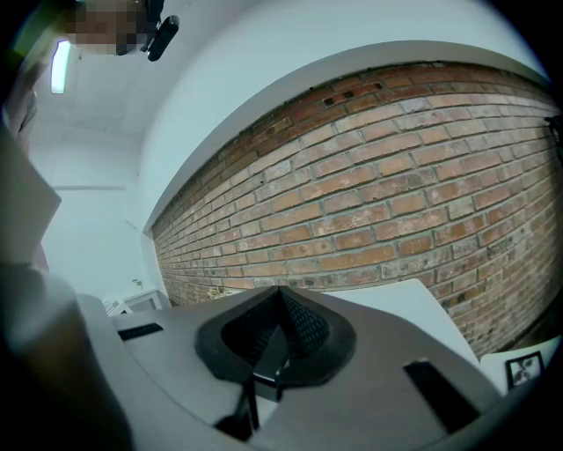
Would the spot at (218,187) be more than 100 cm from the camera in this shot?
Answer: no
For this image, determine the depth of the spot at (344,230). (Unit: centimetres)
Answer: Somewhere near 36.8 cm.
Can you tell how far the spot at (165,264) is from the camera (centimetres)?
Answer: Roughly 118.5 cm from the viewpoint.
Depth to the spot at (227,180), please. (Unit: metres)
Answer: 0.584 m from the camera.
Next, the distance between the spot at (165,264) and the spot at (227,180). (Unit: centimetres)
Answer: Straight line: 139.2 cm.
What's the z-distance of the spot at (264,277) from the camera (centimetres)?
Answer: 51.6 cm from the camera.
